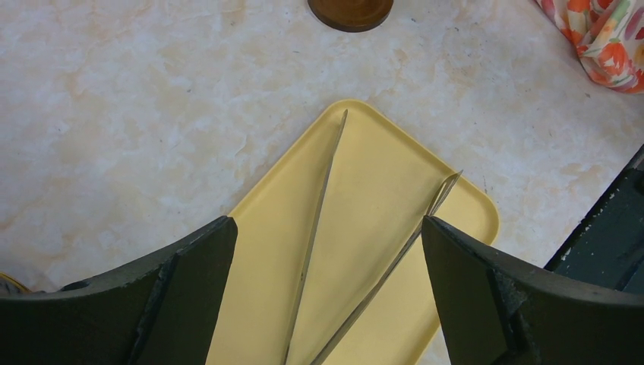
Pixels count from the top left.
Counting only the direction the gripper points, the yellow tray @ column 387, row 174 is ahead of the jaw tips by 15 centimeters.
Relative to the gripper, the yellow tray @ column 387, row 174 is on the right.
